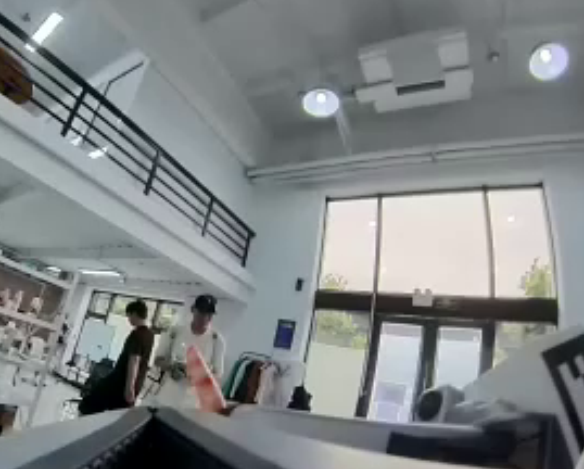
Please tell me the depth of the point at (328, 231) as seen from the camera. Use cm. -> 585.2 cm
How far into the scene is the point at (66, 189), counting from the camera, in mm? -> 2473 mm
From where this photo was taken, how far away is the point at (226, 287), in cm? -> 488.3 cm
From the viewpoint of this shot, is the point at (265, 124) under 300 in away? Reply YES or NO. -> YES
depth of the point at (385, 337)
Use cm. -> 489.7 cm
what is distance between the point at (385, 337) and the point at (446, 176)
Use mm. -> 2694 mm
